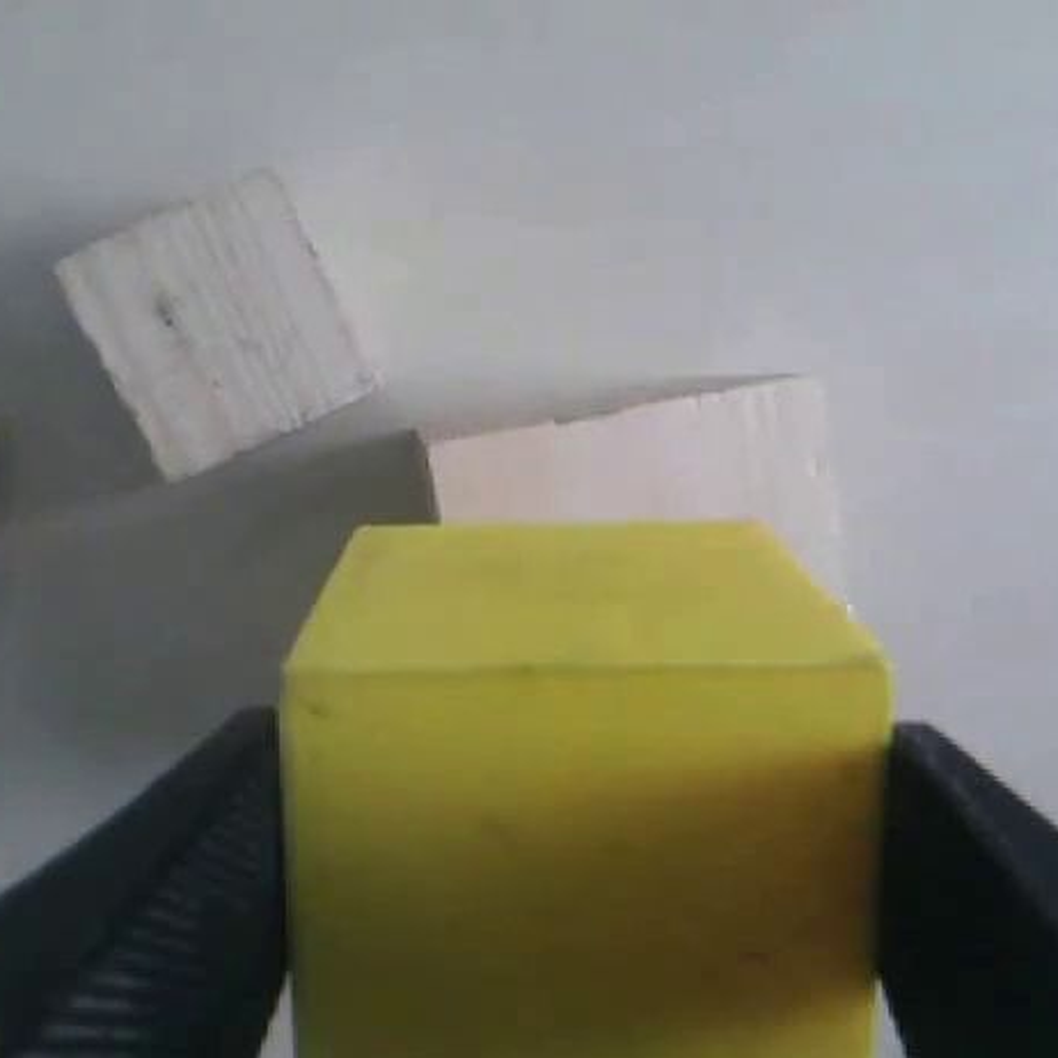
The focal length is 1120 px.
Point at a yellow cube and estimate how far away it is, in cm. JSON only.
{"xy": [582, 749], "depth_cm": 11.0}
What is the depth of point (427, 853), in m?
0.111
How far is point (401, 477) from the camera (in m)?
0.287
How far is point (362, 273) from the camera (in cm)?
28.1
